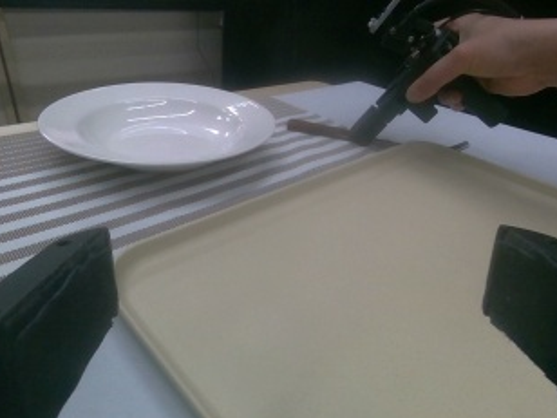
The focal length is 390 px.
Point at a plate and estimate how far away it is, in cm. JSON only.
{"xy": [140, 125], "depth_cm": 40.7}
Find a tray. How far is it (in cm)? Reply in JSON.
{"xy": [302, 303], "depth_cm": 22.4}
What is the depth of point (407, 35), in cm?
36.8
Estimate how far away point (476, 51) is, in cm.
33.7
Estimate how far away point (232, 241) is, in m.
0.266
